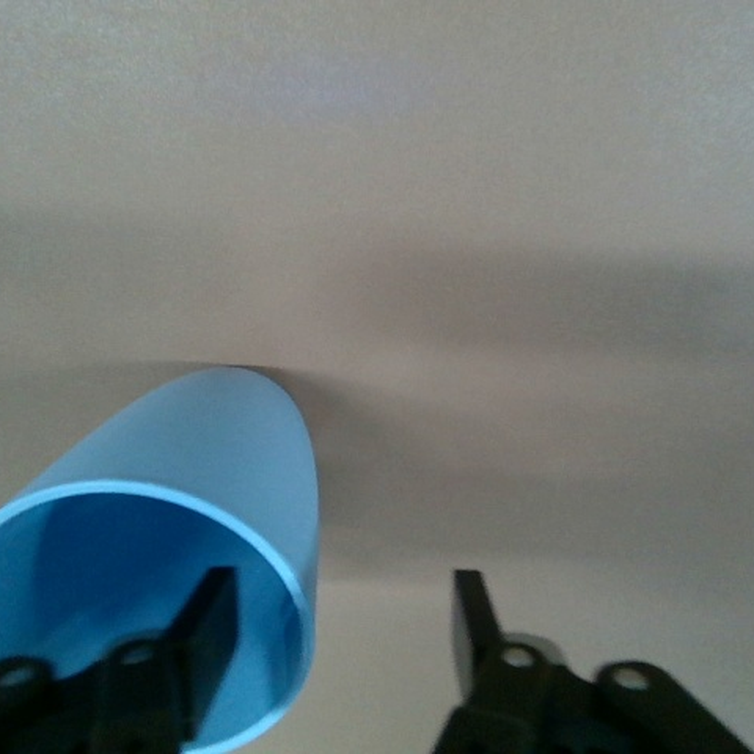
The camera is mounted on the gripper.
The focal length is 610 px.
You're looking through the wrist camera. How would you move to aim straight at the sky-blue cup (mm)? Roughly is fine. Reply in plain English. Answer: Shift it 31 millimetres left and 42 millimetres up.
